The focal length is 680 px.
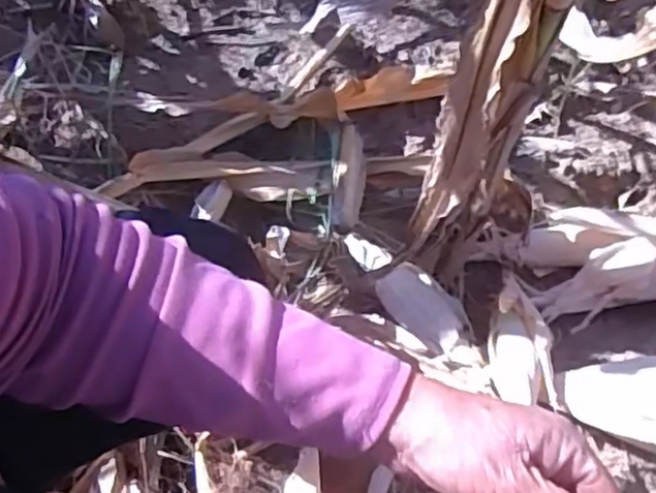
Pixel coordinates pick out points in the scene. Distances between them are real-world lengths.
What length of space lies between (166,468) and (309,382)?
19.42 inches

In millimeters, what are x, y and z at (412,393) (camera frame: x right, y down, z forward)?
(43, 75, 346)

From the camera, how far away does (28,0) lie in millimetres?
1069

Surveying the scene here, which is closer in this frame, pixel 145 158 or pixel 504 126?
pixel 504 126

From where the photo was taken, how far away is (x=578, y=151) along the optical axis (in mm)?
1013

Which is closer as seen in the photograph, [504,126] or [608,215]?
[504,126]

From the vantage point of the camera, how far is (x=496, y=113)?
0.641 meters

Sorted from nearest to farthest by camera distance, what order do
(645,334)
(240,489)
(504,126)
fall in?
(504,126) < (240,489) < (645,334)

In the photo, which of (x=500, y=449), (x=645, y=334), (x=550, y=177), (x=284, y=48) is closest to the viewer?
(x=500, y=449)

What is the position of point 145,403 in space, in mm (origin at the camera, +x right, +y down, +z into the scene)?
(-102, 87, 370)

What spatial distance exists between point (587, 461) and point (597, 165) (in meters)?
0.754

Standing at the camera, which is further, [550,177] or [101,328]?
[550,177]

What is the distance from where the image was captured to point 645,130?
1.060 meters

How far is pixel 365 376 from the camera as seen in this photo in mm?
346

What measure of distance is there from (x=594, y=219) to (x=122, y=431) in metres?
0.663

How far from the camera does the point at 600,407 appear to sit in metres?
0.764

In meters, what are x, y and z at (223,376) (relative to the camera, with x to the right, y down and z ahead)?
(-0.056, 0.069, 0.356)

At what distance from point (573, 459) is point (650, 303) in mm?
644

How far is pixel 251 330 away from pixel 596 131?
852 millimetres

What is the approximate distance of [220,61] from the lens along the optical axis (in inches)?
42.31

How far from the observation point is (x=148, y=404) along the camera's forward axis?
1.216 ft

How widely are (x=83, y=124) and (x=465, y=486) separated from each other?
81.7 centimetres

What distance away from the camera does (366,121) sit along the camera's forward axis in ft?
3.371
